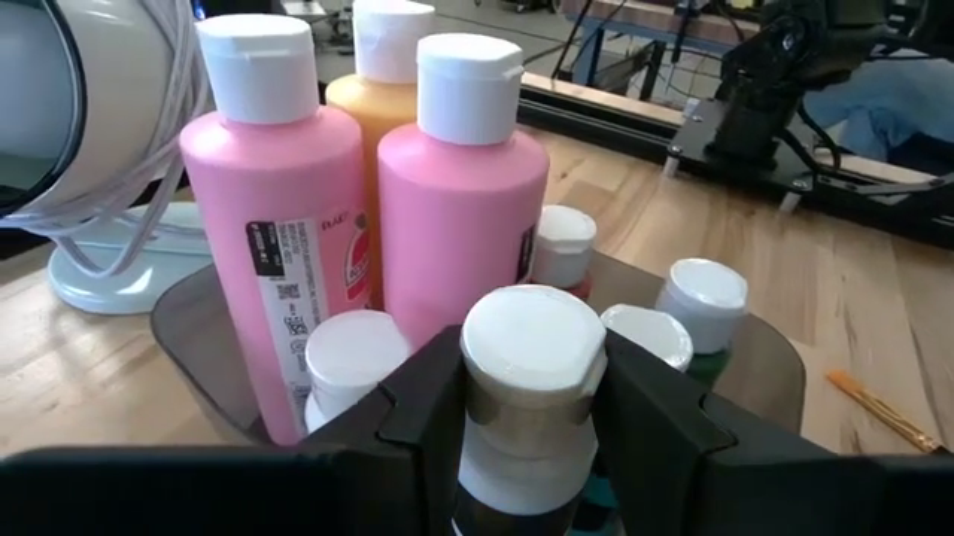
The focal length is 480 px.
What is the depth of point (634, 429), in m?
0.08
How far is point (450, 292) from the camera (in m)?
0.14
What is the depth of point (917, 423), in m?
0.25
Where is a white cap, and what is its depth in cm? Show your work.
Pixel: (513, 445)
Edge pixels: (529, 285), (539, 455)
Size in the image = sqrt((539 - 529)^2 + (455 - 285)^2) = 170 px
Physical size: about 3.3 cm
Distance from the camera = focal length * physical size / size in the image = 480 * 3.3 / 170 = 9.3 cm
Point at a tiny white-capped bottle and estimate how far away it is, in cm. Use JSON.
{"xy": [532, 346], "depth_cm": 8.7}
